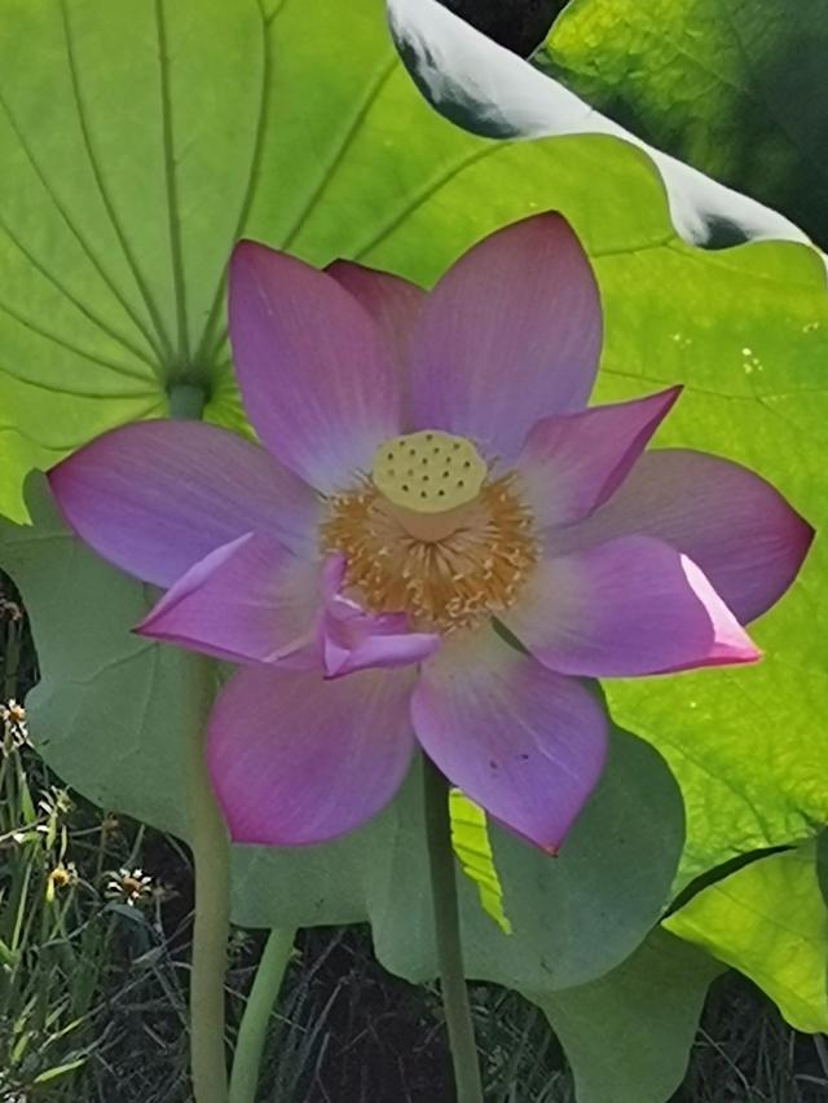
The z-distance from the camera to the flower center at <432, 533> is 790 mm.
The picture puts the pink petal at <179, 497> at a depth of 776 mm.
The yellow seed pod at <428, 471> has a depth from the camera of 784 mm.
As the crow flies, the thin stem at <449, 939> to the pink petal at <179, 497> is 144 mm.
